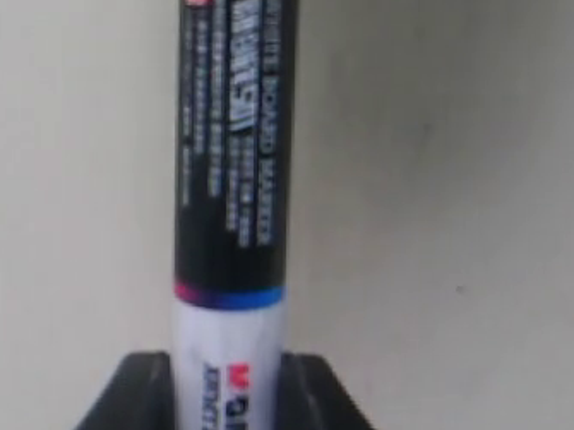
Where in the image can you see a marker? (230, 129)
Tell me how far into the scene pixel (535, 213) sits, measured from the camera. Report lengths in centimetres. The z-distance from the camera to pixel (535, 213) is 14.1 centimeters.
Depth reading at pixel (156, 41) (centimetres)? From the viewpoint of this photo, pixel (156, 41) is 14.2 centimeters away.
